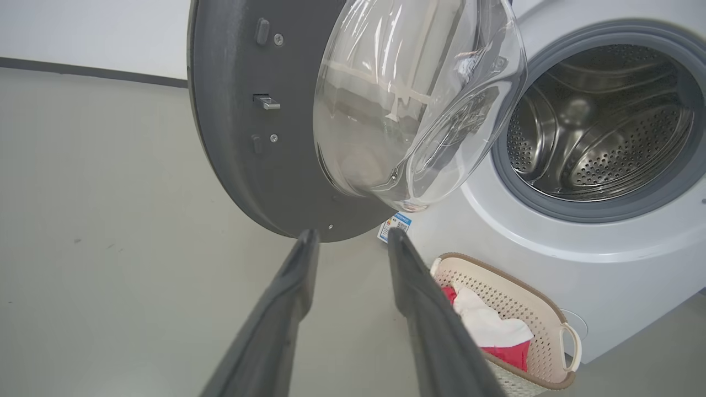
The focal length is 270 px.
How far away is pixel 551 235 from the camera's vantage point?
0.57 metres

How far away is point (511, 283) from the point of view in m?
0.63

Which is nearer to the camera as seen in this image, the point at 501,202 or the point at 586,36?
the point at 586,36

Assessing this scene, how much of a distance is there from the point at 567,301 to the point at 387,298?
0.40 m

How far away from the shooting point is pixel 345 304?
60.7 centimetres

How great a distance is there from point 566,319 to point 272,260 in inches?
26.97

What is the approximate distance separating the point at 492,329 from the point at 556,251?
0.23m

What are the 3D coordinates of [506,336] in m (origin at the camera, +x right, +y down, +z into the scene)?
(0.300, 0.248, 0.518)

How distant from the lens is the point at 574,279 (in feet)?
1.82

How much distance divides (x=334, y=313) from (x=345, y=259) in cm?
15.1

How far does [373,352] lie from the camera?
0.55 meters

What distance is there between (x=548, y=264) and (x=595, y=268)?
8.3 centimetres

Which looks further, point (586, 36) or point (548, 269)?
point (548, 269)

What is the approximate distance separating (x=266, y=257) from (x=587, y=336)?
757mm

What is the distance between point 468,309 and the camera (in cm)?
58.9

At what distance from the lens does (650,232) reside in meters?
0.47

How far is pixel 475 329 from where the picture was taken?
51.6 centimetres

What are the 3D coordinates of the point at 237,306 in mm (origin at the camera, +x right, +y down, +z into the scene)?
(-235, 195, 536)

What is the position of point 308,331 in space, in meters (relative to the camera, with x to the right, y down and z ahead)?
(-0.092, 0.246, 0.541)

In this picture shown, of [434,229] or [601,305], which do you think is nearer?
[601,305]

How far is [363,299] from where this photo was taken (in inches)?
24.86
